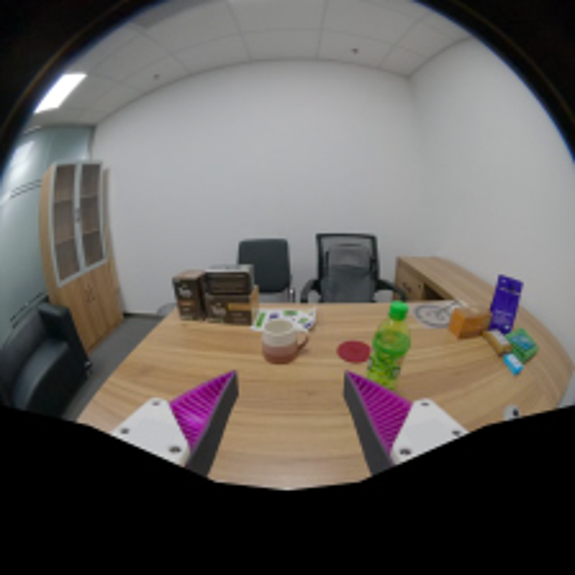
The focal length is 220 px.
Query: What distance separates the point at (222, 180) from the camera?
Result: 5.5 ft
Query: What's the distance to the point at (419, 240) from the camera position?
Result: 5.7 ft
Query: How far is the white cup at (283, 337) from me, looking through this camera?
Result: 1.6 ft
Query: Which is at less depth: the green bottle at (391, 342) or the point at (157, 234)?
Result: The green bottle at (391, 342)
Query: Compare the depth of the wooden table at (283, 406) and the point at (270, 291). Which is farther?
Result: The point at (270, 291)
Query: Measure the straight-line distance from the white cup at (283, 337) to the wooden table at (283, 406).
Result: 0.5 ft
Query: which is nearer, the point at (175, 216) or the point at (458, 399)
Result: The point at (458, 399)
